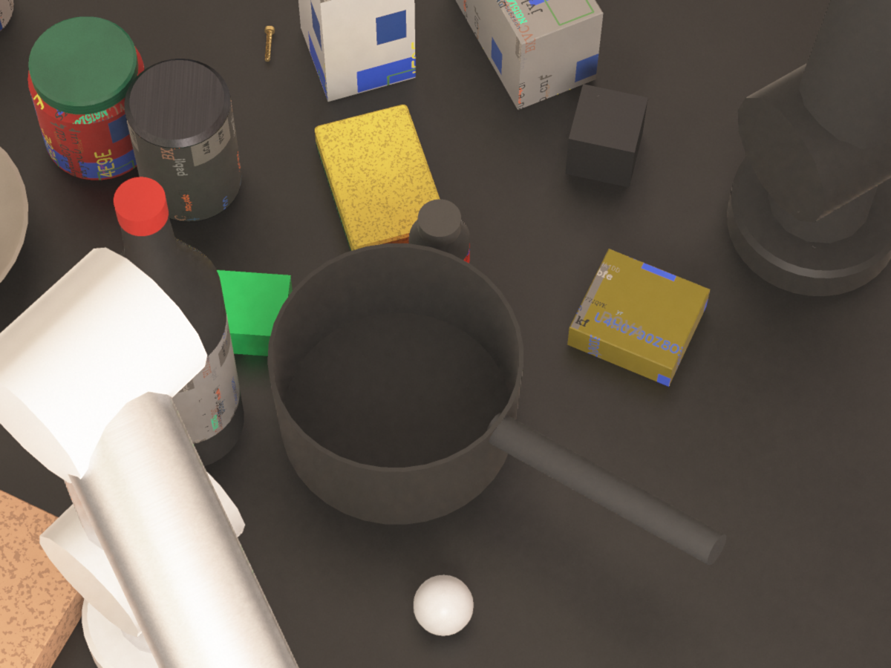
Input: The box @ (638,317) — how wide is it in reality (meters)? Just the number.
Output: 0.08
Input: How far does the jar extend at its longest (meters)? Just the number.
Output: 0.12
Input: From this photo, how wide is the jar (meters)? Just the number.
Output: 0.07
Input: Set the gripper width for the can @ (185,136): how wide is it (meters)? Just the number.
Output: 0.07
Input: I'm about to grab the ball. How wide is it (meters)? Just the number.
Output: 0.04
